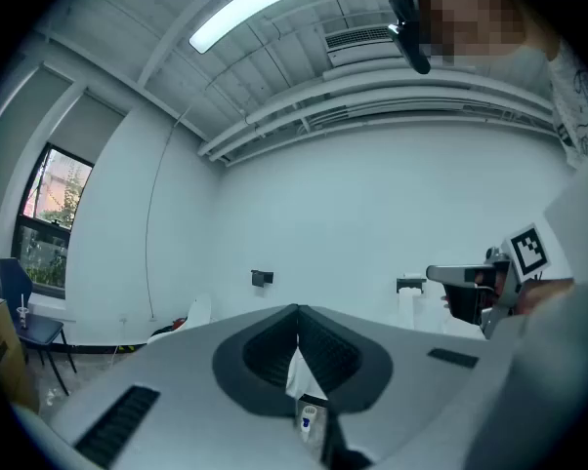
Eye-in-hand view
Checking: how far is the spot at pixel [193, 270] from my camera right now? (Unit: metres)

about 1.65 meters

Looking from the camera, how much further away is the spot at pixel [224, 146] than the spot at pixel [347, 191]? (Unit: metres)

about 0.51 meters

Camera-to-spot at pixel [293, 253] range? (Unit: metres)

about 1.23 meters

